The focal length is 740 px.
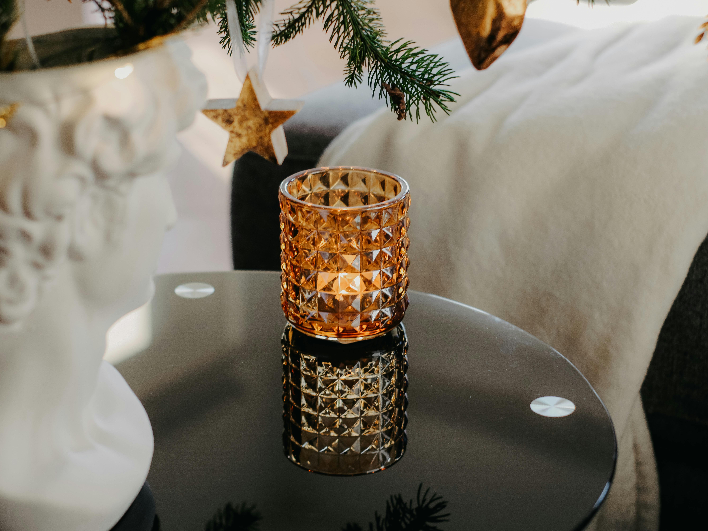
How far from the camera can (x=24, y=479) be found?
412 mm

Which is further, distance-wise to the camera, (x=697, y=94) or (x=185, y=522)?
(x=697, y=94)

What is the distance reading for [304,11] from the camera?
1.75ft

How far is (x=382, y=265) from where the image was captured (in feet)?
2.00

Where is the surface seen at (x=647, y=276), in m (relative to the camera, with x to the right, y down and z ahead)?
(0.37, 0.01, 0.92)

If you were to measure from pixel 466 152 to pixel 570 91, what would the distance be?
20 cm

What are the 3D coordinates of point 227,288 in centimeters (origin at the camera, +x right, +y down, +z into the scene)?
(-13, 2, 79)

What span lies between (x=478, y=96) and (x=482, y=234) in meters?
0.26

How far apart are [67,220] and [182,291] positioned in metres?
0.43

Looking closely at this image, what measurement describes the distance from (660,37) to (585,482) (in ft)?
3.36

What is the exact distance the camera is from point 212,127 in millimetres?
2435

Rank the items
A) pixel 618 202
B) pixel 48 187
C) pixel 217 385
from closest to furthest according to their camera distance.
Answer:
pixel 48 187 → pixel 217 385 → pixel 618 202

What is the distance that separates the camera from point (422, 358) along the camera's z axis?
2.18 feet

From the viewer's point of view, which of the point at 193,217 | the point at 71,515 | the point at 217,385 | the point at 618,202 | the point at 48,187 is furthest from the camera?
the point at 193,217

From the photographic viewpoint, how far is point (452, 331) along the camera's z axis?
0.71 meters

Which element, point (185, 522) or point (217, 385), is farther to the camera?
point (217, 385)

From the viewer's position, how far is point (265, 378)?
632mm

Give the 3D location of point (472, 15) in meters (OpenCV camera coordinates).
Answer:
(0.07, -0.15, 0.44)

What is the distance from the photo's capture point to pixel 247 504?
19.2 inches

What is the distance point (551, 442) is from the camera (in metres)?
0.55

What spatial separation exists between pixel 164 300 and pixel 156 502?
0.31m

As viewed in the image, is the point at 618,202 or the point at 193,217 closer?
the point at 618,202

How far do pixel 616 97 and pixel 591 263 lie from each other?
0.94ft
